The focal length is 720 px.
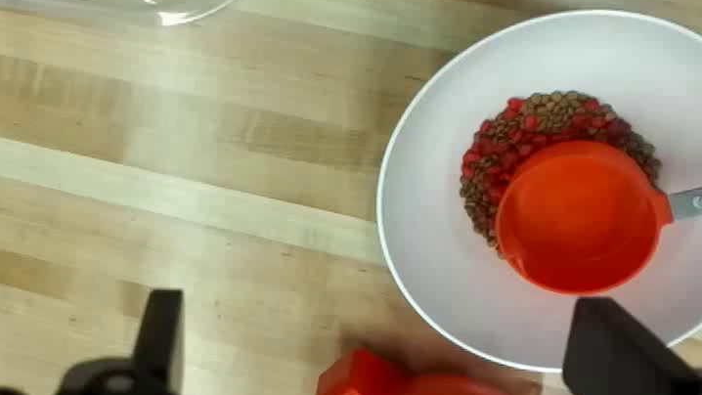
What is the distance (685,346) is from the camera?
0.443 metres

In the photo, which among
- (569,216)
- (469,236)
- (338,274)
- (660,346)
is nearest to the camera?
(660,346)

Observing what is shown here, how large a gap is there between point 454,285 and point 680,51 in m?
0.152

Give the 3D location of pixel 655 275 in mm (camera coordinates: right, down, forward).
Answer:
(152, 40, 386)

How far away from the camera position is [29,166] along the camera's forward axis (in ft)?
1.447

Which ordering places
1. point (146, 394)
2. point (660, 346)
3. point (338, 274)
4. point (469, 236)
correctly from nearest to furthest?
point (146, 394) < point (660, 346) < point (469, 236) < point (338, 274)

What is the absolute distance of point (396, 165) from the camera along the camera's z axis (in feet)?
1.197

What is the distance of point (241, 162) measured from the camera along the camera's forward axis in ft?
1.418

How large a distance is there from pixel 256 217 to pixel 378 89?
0.348 feet

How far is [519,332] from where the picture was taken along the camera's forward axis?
39.1cm

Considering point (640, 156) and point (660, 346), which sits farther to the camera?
point (640, 156)

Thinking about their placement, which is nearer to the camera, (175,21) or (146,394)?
(146,394)

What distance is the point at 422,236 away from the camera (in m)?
0.392

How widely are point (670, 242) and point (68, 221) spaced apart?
348 mm

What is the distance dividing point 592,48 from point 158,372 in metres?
0.302

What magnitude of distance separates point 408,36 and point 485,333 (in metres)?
0.167

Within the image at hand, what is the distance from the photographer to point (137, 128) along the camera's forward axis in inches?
16.95

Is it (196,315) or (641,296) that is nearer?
(641,296)

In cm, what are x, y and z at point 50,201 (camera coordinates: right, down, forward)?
(-19.5, 0.2, 44.6)

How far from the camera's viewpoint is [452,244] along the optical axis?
406 millimetres

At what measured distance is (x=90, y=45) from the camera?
419mm

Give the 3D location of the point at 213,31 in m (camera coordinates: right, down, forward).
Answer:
(-0.079, -0.096, 0.414)

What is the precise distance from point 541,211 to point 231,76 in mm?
187
